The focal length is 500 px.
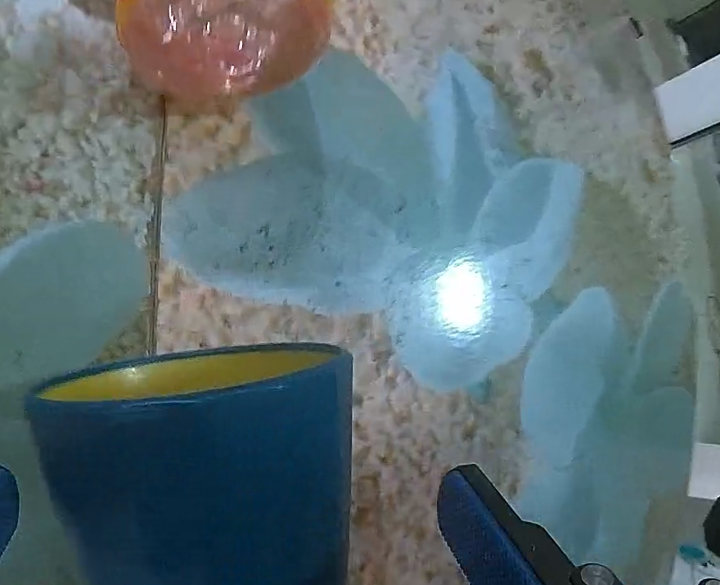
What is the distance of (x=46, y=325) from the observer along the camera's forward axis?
0.13 metres

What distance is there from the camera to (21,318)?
0.13 m

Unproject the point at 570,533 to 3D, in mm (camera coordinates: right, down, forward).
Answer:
(111, 112, 213)

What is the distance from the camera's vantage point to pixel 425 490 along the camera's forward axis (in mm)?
178

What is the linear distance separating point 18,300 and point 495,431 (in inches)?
7.16

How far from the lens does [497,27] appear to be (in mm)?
236

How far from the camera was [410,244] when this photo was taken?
18.8 centimetres

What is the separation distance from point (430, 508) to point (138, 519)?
0.421ft

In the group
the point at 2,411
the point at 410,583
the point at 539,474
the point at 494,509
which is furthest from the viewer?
the point at 539,474

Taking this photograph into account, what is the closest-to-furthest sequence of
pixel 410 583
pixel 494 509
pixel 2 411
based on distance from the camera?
pixel 494 509
pixel 2 411
pixel 410 583

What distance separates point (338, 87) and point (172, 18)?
0.08 meters

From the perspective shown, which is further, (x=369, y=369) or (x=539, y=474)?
(x=539, y=474)

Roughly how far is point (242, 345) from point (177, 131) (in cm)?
7.6

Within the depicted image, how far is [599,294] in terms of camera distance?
0.775 feet

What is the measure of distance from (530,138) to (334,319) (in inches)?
5.49

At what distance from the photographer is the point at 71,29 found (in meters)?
0.14

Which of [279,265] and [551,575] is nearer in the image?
[551,575]

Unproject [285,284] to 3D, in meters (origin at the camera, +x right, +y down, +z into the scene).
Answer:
(-0.024, -0.003, 0.165)

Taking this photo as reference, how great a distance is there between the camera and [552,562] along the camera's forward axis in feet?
0.25

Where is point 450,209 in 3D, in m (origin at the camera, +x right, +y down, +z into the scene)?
(0.037, -0.033, 0.199)

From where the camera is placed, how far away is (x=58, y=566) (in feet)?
0.39

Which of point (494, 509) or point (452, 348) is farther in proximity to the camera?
point (452, 348)

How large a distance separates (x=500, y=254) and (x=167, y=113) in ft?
0.47
